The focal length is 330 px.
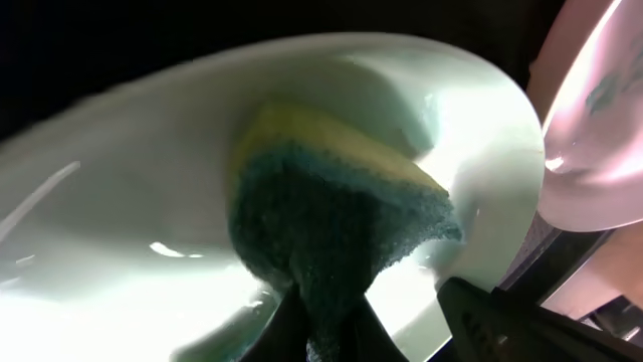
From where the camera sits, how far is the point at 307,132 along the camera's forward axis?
0.075 metres

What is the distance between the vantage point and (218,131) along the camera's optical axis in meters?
0.071

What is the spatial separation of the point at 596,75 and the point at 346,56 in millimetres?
107

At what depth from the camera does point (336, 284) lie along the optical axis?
7.8 centimetres

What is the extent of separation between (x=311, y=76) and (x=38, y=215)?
6.3cm

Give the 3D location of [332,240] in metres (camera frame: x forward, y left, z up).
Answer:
(0.078, -0.002, -0.014)

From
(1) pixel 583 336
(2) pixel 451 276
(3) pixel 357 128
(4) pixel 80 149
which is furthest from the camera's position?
(2) pixel 451 276

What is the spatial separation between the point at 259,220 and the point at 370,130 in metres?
0.038

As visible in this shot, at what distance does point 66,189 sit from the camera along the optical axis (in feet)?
0.210

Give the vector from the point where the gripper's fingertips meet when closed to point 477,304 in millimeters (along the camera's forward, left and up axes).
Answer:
(35, -63, -16)

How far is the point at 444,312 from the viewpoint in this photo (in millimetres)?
147

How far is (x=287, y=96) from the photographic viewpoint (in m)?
0.073

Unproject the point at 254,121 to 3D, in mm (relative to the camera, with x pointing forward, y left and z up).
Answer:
(72, 15, 13)

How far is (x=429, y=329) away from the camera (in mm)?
160

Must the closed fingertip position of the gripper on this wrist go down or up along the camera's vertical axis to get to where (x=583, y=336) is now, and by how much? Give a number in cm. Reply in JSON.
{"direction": "down", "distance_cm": 2.0}

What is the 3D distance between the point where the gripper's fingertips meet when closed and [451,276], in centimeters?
7.7

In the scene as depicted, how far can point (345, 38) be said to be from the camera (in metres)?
0.068

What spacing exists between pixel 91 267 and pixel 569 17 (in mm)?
149

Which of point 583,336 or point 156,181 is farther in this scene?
point 583,336

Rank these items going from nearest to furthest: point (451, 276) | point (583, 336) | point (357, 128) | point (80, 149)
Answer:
point (80, 149) < point (357, 128) < point (583, 336) < point (451, 276)

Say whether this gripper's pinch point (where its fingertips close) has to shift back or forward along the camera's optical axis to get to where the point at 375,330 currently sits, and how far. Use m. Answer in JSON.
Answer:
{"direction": "back", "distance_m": 0.031}

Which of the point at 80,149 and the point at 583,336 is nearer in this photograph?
the point at 80,149

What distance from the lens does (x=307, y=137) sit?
0.247 feet

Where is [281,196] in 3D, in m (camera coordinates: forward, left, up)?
(0.079, 0.010, -0.004)

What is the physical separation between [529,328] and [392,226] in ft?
0.246

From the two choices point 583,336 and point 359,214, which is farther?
point 583,336

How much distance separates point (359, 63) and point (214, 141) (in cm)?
3.6
